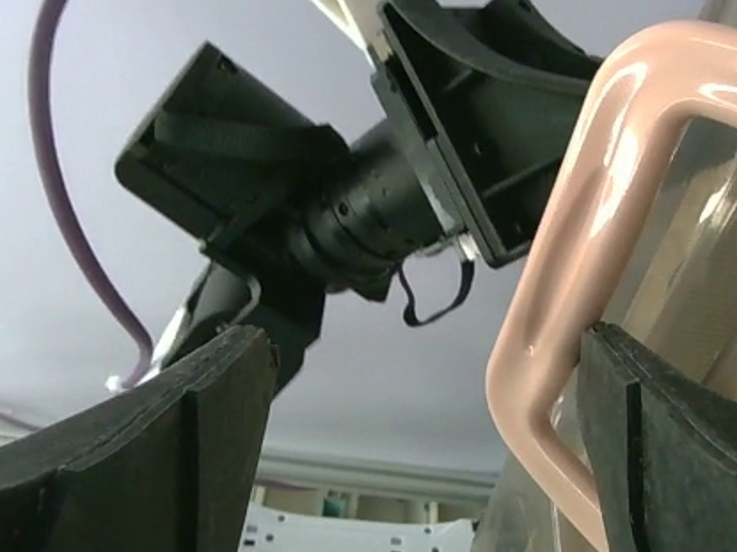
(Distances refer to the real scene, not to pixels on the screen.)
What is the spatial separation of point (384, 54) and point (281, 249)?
0.368 ft

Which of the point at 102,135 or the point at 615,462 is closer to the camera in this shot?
the point at 615,462

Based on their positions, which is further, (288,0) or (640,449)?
(288,0)

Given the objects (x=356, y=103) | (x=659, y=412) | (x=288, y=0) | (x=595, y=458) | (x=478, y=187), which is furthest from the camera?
(x=356, y=103)

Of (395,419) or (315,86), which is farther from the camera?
(395,419)

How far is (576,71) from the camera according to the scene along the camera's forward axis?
0.831 feet

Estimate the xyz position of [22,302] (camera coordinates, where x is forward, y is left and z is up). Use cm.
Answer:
(79.4, 36.9, -2.7)

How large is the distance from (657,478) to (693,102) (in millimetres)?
63

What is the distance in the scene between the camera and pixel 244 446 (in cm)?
12.9

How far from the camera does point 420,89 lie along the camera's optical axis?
23.4cm

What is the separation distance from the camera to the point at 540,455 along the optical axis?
0.154 meters

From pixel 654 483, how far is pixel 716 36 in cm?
7.2

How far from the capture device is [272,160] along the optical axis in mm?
288

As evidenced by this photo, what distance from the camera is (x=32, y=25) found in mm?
592

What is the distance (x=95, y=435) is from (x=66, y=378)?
850 millimetres

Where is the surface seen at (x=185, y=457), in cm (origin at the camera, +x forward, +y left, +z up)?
(10.3, 2.6, -2.5)

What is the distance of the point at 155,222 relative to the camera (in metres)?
0.697

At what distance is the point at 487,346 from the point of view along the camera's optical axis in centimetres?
79.2

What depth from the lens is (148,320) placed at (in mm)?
777

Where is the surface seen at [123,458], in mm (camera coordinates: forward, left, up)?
(85, 28, -21)

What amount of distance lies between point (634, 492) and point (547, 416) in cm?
5.8

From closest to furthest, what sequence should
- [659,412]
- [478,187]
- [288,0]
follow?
[659,412] → [478,187] → [288,0]

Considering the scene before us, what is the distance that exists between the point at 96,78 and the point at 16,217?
192mm
